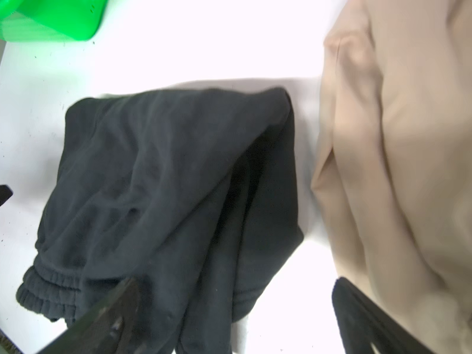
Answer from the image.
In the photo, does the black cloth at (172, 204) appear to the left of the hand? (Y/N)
Y
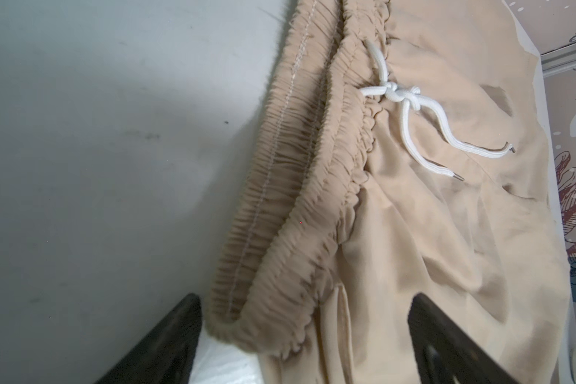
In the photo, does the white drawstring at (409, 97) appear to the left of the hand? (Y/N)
N
